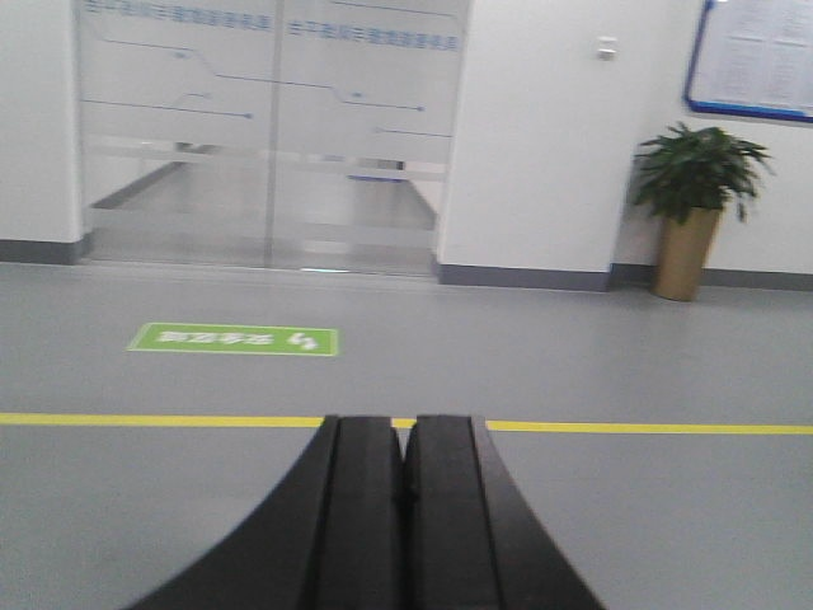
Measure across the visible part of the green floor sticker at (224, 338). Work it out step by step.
True size ≈ 76.4 cm
Edge pixels: (136, 336), (337, 342)
Size in pixels = √((337 − 136)² + (342 − 336)²) = 201 px
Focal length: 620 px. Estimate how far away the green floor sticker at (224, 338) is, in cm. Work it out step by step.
Depth = focal length × true size ÷ size in pixels = 620 × 76.4 ÷ 201 = 235.7 cm
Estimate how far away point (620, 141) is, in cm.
327.6
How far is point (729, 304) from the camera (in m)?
3.468
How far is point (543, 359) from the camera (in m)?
2.531
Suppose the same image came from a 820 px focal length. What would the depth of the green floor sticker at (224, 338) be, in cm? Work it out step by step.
Depth = focal length × true size ÷ size in pixels = 820 × 76.4 ÷ 201 = 311.7 cm
